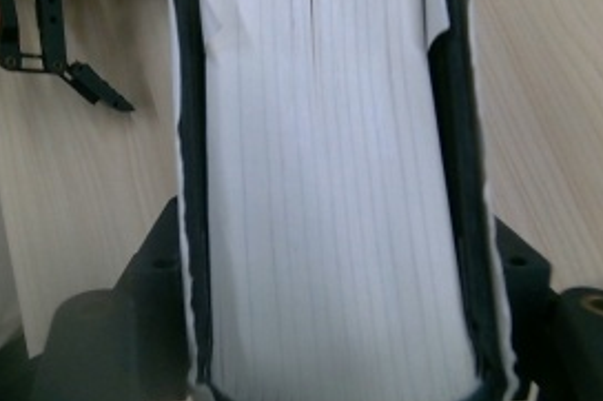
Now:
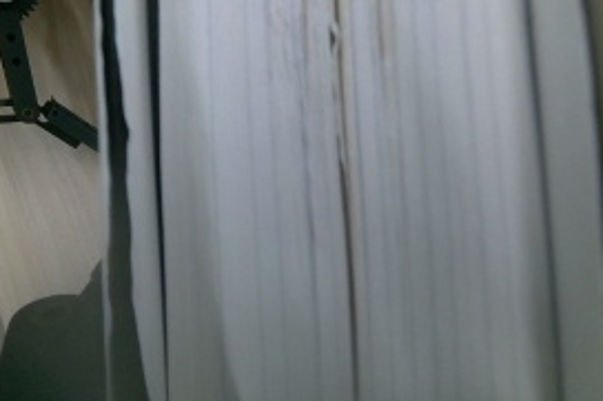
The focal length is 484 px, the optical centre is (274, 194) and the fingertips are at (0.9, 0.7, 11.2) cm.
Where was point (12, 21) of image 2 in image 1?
out of view
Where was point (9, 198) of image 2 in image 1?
[29, 152]
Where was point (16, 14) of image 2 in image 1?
out of view
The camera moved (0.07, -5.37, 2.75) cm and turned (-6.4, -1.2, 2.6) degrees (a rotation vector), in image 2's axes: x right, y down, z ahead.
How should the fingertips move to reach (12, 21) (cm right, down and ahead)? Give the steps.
Match in image 1: out of view, so can't triangulate
Estimated depth ≈ 20.4 cm
Right of the camera ≈ -11.2 cm
Down from the camera ≈ -7.4 cm
From the fingertips = (right, down, depth) − fingertips = (-11.2, -7.4, 20.4) − (0.9, 0.7, 11.2) = (-12.1, -8.1, 9.2) cm
If I closed now, would that point be between the fingertips? no
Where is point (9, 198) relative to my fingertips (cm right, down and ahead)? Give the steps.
Match in image 1: (29, 152)
Lens distortion: small
Corrected for the turn = (29, 152) rotated by (6.4, 1.2, -2.6) degrees = (35, 109)
Parallax in y = 109 − 198 = -89 px
Pixels from centre = 109 − 194 = -85 px
Depth = (focal length × move down − pixels from centre × move ahead) ÷ parallax = (484 × (-5.37) − (-85) × 2.75) ÷ (-89) = (-2599.08 − (-233.75)) ÷ (-89) = -2365.33 ÷ (-89) = 26.6 cm
Right of the camera = (x − centre x) × depth ÷ focal length = (9 − 274) × 26.6 ÷ 484 = -14.6 cm
Down from the camera = (y − centre y) × depth ÷ focal length = (198 − 194) × 26.6 ÷ 484 = 0.2 cm
From the fingertips = (right, down, depth) − fingertips = (-14.6, 0.2, 26.6) − (0.9, 0.7, 11.2) = (-15.5, -0.5, 15.4) cm
If I closed now, would that point be between the fingertips? no
